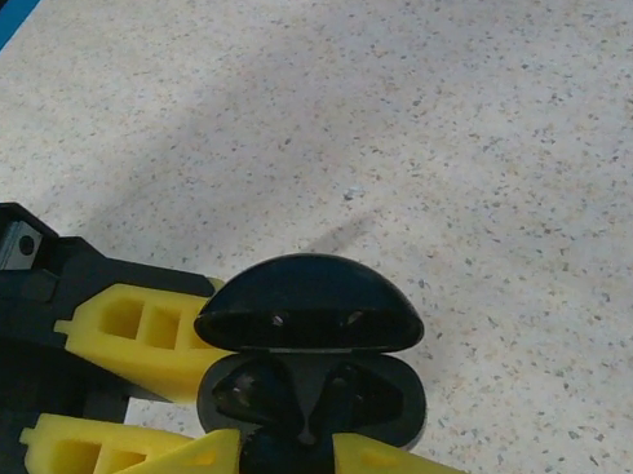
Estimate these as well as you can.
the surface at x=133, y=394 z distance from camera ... 13.9cm.
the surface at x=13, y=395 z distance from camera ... 11.9cm.
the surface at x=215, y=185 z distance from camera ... 35.1cm.
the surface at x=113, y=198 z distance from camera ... 38.0cm.
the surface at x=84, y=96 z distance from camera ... 44.4cm.
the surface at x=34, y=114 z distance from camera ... 46.2cm.
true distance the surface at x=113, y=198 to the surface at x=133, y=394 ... 27.3cm.
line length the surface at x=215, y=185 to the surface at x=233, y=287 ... 25.7cm.
